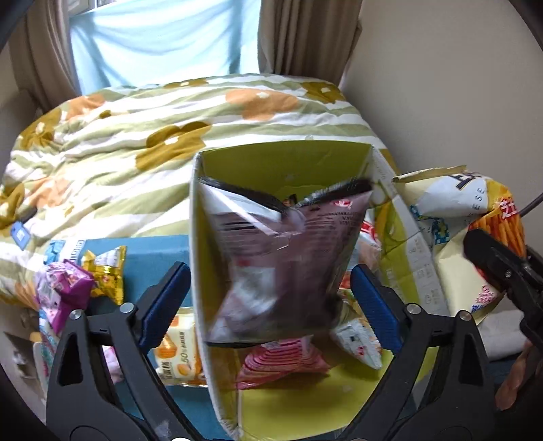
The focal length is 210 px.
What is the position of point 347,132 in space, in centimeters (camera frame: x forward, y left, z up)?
(78.8, -31.5, 31.5)

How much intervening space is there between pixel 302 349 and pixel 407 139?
85.4cm

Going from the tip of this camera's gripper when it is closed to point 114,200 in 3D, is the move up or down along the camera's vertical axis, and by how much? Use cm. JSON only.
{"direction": "up", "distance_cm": 6.2}

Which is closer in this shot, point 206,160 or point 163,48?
point 206,160

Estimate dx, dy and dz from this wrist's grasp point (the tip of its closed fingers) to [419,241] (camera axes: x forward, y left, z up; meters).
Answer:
(0.083, -0.186, -0.007)

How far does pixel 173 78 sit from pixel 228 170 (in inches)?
47.13

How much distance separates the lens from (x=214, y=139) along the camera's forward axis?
27.06 inches

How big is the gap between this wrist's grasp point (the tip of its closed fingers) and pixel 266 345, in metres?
0.11

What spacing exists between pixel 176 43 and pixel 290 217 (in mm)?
1321

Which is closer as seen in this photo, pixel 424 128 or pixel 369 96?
pixel 424 128

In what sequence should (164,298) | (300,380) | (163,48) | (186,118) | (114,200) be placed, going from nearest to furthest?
(164,298) → (300,380) → (114,200) → (186,118) → (163,48)

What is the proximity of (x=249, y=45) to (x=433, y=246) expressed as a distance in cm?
130.5

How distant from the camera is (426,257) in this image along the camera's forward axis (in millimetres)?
200

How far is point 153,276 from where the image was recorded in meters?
0.27

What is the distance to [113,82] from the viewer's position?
852mm

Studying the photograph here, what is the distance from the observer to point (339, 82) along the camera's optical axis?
3.546 ft

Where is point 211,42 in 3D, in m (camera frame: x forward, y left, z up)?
(0.900, 0.351, 0.971)

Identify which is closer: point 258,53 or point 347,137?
point 347,137

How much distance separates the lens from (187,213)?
0.52 m

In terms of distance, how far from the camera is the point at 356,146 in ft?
0.92

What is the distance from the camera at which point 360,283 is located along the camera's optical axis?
10.0 cm

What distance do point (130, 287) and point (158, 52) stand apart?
1266 millimetres

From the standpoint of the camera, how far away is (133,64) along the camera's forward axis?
82.5cm

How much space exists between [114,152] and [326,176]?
79.2 cm

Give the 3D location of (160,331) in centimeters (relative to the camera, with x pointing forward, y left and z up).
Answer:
(7.0, 4.8, -5.3)

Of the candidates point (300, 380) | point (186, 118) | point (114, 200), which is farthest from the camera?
point (186, 118)

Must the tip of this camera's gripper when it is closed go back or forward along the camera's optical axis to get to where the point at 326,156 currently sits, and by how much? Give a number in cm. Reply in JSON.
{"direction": "forward", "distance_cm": 15.1}
